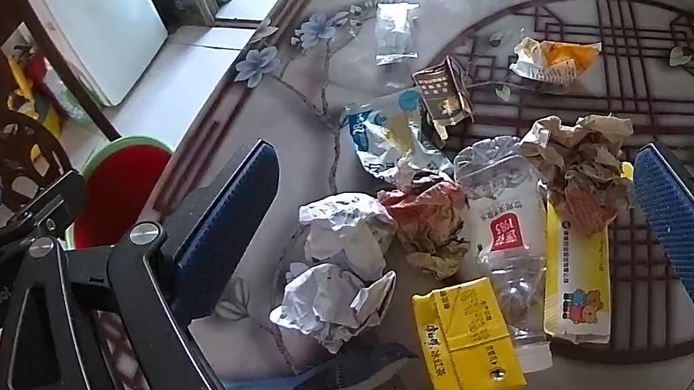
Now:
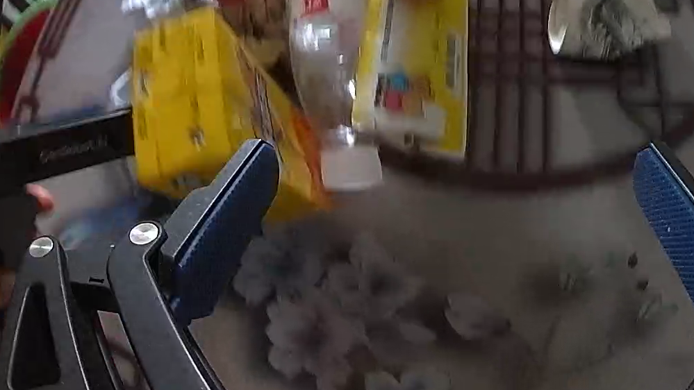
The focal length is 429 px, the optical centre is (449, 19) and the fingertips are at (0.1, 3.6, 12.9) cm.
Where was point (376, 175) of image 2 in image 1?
[548, 362]
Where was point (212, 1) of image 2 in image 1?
[390, 219]
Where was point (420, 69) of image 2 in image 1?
[593, 286]
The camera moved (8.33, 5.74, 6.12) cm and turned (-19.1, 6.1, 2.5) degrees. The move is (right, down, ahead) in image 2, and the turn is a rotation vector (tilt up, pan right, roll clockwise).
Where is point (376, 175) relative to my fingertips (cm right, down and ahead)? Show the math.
Match in image 1: (548, 362)
Lens distortion: too large to triangulate
Depth: about 20.7 cm
Right of the camera: about -3.8 cm
Down from the camera: about 8.0 cm
From the fingertips = (right, down, depth) - fingertips = (-3.8, 8.0, 20.7) - (0.1, 3.6, 12.9) = (-3.9, 4.4, 7.8) cm
Between the fingers? no
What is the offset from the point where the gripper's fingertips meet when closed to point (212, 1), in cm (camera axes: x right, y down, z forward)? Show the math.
Match in image 1: (390, 219)
Lens distortion: too large to triangulate
Depth: about 24.1 cm
Right of the camera: about -14.9 cm
Down from the camera: about -1.1 cm
From the fingertips = (right, down, depth) - fingertips = (-14.9, -1.1, 24.1) - (0.1, 3.6, 12.9) = (-15.0, -4.7, 11.2) cm
Between the fingers? no
